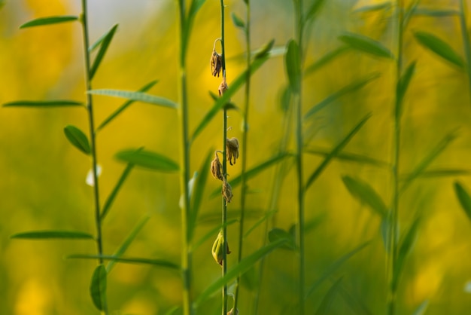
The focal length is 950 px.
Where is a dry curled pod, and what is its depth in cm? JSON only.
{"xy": [232, 150], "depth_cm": 72.9}
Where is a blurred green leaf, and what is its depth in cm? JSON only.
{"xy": [238, 270], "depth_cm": 67.0}
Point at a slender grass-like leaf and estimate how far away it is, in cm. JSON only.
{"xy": [126, 260], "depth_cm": 64.6}
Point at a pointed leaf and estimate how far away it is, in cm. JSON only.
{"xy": [135, 96], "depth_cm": 66.6}
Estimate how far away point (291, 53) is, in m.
0.816
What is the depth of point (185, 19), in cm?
65.3
